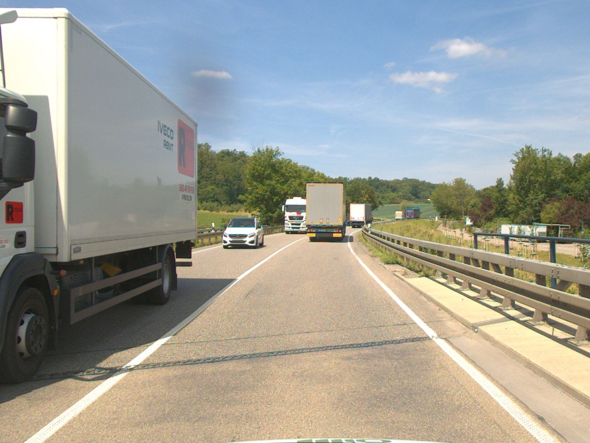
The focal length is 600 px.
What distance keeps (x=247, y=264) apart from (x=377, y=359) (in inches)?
541

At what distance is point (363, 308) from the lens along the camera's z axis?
1075 centimetres

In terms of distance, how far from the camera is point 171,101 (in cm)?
1096

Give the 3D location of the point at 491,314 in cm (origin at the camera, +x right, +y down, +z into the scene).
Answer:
(301, 136, 902)

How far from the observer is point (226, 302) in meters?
11.2

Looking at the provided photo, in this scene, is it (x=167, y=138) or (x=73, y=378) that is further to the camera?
(x=167, y=138)

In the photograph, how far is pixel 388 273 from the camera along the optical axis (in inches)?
698

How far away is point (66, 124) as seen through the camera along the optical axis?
587 cm

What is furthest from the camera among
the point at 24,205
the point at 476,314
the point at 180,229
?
the point at 180,229

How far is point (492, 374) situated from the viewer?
609 centimetres

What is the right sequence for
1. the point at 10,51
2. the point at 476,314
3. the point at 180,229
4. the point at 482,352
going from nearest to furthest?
the point at 10,51 < the point at 482,352 < the point at 476,314 < the point at 180,229

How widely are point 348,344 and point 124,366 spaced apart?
9.14 ft

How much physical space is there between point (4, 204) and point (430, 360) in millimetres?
4636

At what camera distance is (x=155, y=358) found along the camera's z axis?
21.9ft

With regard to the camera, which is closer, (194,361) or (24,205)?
(24,205)

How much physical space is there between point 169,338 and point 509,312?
5.08m

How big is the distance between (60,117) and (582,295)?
20.6ft

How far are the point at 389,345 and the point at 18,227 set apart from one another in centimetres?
443

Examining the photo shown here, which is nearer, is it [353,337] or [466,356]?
[466,356]

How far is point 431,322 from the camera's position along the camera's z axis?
916cm

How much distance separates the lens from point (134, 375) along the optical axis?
6102 mm

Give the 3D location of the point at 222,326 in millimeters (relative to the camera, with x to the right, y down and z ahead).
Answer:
(-1067, 1466, 8776)

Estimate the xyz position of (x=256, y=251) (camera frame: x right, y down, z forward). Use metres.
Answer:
(-1.84, 1.37, 28.84)
